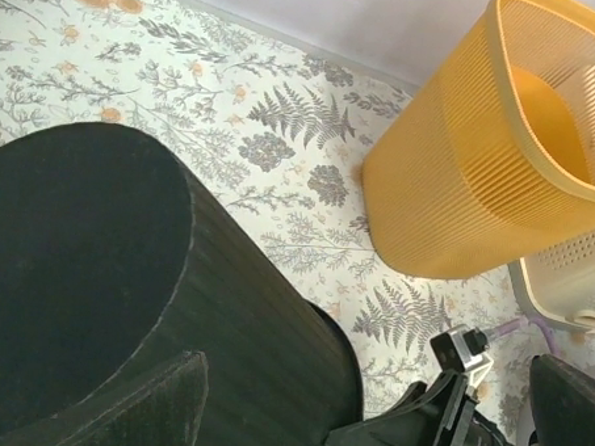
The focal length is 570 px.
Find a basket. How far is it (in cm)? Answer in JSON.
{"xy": [523, 152], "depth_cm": 51.4}
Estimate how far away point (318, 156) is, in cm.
74.8
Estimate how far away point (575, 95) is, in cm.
72.4
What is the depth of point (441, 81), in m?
0.614
